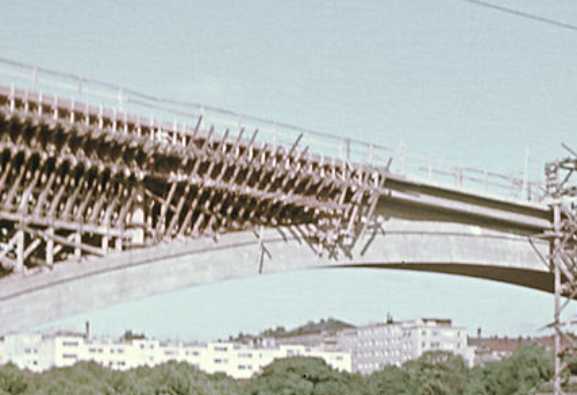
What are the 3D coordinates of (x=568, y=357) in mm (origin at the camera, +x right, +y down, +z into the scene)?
(11230, 6413, 51430)

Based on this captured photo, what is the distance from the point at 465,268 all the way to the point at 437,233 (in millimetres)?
3059

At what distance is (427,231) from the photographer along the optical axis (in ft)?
149

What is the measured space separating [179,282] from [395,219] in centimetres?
959

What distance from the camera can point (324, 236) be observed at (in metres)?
41.5

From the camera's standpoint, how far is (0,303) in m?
32.6

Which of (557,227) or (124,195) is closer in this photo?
(124,195)

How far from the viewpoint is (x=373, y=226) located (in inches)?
1688

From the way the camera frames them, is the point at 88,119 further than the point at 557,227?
No

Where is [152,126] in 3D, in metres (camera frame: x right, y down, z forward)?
(-3.60, -1.87, 35.48)

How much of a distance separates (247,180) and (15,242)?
7.91m

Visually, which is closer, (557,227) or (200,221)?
(200,221)

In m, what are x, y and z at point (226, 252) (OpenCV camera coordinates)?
(-1.82, 1.63, 38.93)

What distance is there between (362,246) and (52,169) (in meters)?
12.3

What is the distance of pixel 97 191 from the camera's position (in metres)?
35.3

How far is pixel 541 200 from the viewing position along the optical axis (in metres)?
48.7

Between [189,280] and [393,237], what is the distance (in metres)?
8.90

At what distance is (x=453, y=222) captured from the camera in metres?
46.5

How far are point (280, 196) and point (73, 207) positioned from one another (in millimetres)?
6929

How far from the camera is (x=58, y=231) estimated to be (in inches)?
1389

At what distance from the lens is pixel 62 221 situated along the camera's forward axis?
114 feet
